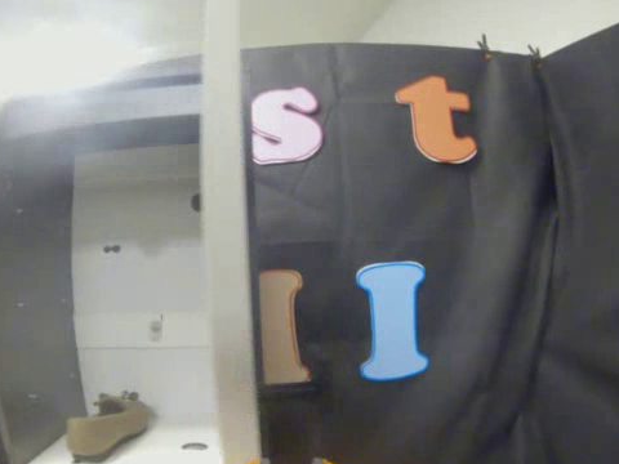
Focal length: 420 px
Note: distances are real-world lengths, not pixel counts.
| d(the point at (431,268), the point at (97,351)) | 74.8 cm |
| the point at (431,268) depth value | 94.5 cm |
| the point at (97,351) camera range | 71.0 cm |
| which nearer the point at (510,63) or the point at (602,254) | The point at (602,254) |
